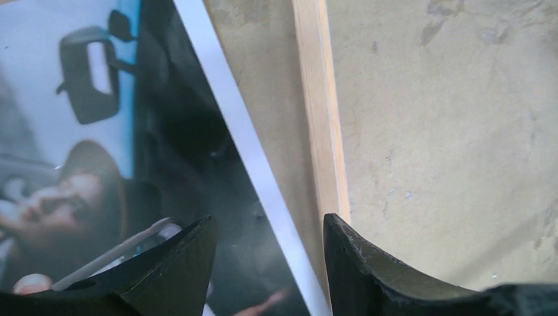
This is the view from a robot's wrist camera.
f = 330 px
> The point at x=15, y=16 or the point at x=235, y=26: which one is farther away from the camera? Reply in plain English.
In terms of distance to the camera, between the point at x=15, y=16 and the point at x=235, y=26 the larger belongs to the point at x=235, y=26.
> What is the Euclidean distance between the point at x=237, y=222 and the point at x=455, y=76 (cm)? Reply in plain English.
From the point at x=237, y=222 to the point at x=455, y=76 it is 24.9 centimetres.
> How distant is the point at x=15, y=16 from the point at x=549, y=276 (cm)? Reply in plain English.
Measured in 3D, the distance from the point at x=549, y=276 to the point at x=15, y=16 is 57.2 centimetres.
